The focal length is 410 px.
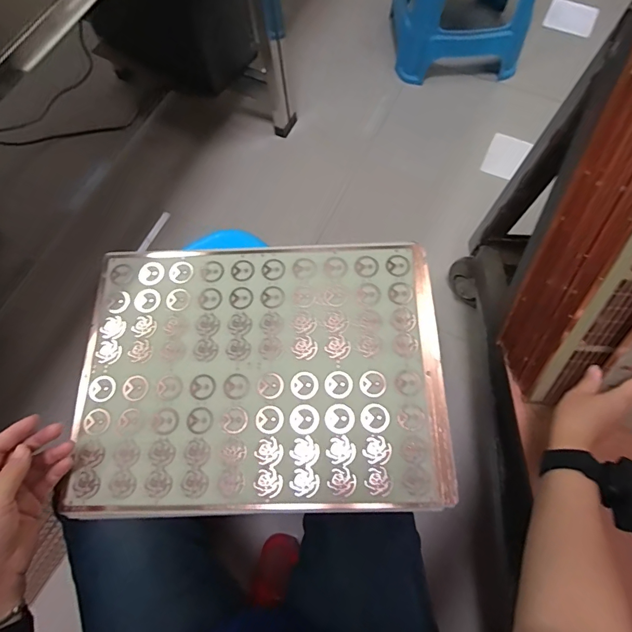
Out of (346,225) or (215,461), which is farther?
(346,225)

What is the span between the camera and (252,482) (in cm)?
43.3

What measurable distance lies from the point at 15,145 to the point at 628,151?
1419 millimetres

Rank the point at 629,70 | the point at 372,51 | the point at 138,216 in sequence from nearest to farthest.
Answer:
the point at 629,70 < the point at 138,216 < the point at 372,51

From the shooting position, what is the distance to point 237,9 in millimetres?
967

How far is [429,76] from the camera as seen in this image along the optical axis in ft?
4.05

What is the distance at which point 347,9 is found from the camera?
4.281ft

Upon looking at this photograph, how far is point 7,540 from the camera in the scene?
346 mm

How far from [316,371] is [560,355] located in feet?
1.09

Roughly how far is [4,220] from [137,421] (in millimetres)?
1125

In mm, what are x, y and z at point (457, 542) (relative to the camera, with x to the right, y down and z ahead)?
(292, 467, 836)

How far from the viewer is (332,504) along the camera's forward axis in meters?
0.42

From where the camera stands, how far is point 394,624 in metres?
0.44

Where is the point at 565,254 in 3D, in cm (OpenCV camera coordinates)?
(30.7, -7.6, 49.8)

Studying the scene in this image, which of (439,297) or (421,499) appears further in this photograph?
(439,297)

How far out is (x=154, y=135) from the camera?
3.591 feet

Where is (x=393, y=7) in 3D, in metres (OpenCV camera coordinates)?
(0.239, -0.951, 1.249)

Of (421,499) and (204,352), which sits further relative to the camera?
(204,352)

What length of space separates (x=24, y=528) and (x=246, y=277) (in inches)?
13.10

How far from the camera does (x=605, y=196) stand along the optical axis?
432 millimetres

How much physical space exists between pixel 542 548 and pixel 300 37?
1.43 m

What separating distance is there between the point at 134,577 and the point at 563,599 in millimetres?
421

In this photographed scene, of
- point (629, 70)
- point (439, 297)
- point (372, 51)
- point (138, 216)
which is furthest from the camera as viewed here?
point (372, 51)
